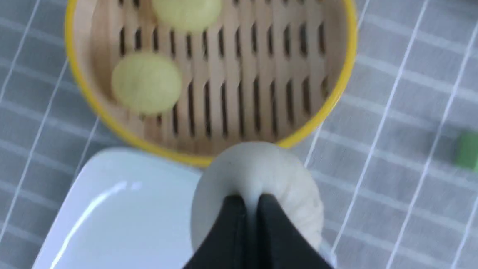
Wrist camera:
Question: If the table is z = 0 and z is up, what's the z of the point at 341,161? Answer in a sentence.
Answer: The point at 341,161 is 0.0 in above the table.

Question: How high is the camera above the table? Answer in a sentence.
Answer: The camera is 13.8 in above the table.

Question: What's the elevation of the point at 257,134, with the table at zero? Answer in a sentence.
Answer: Relative to the table, the height of the point at 257,134 is 1.3 in.

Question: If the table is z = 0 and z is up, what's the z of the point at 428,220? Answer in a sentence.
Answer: Measured up from the table, the point at 428,220 is at 0.0 in.

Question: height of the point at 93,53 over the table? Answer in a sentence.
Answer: Relative to the table, the height of the point at 93,53 is 2.2 in.

